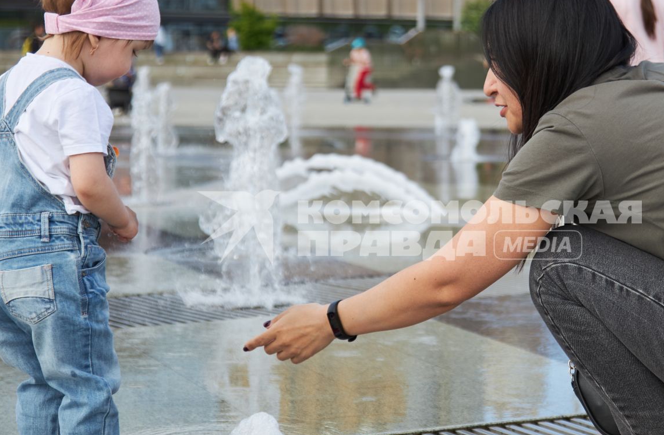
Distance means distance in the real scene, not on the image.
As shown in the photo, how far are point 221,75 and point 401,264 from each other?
103ft

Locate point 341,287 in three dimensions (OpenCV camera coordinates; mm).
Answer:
(45, 345, 6071)

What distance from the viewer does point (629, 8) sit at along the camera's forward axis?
17.1ft

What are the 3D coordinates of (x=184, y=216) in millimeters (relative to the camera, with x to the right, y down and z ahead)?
(-1023, -6, 8671)

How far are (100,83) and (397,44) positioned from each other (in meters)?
34.6

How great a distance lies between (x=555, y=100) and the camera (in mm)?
2682

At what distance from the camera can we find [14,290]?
9.21 ft

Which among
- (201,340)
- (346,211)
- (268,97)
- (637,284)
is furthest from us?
(346,211)

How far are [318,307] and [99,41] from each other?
0.86 m

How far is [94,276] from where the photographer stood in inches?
115

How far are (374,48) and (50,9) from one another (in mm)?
34854

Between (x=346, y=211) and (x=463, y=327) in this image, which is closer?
(x=463, y=327)

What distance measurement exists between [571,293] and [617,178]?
0.28m

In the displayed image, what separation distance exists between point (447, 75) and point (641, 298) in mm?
18119

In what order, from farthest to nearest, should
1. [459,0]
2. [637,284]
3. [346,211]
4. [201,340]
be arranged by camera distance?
[459,0]
[346,211]
[201,340]
[637,284]

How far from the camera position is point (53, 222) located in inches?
112

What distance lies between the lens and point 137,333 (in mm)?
5063

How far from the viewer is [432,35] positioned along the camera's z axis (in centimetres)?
3690

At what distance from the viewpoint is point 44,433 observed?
9.63 ft

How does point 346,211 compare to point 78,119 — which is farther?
point 346,211

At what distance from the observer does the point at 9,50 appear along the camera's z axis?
49249 mm

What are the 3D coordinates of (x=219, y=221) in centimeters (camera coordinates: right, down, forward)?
(-68, 2, 758)

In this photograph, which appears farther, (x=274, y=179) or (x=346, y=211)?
(x=346, y=211)
